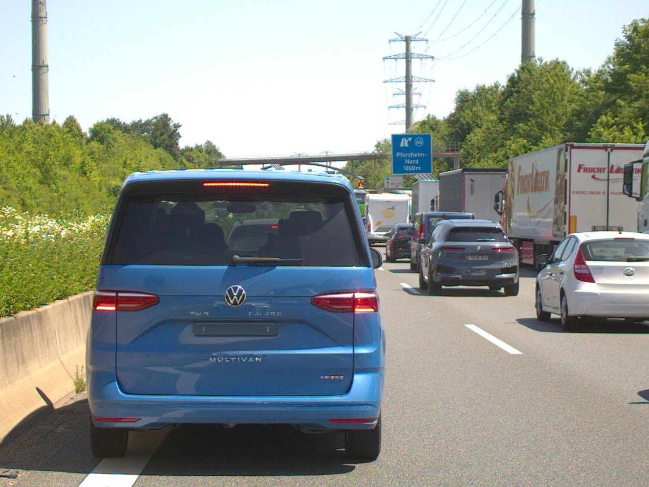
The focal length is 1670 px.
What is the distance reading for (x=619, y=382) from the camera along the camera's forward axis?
16.8m

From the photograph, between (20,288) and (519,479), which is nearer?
(519,479)

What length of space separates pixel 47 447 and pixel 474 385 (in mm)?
5988

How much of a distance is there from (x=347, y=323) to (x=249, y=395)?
74 centimetres

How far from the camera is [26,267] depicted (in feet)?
44.4

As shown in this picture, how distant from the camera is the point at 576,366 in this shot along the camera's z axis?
18620 mm

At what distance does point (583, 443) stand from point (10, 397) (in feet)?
13.5

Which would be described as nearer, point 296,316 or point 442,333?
point 296,316

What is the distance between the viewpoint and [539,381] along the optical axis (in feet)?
55.4

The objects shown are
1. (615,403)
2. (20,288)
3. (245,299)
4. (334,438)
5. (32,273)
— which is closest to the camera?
(245,299)

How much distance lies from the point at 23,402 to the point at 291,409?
3.00 metres

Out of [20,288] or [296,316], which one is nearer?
[296,316]

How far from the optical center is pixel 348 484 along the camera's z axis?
997 cm

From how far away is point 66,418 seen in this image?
13057 millimetres

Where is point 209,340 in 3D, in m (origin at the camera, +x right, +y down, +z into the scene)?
(-0.69, 0.58, 10.10)

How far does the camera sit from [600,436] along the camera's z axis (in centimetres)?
1240

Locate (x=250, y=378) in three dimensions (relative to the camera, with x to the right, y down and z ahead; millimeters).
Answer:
(-445, 808, 10098)

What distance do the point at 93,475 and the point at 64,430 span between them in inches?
92.5

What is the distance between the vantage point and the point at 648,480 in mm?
10296

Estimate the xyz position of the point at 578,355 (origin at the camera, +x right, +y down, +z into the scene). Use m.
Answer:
(3.06, 1.34, 20.26)

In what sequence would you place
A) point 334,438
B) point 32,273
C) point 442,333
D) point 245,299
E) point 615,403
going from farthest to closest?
point 442,333
point 615,403
point 32,273
point 334,438
point 245,299

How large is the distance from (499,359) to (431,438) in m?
7.46

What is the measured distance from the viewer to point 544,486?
1000 centimetres
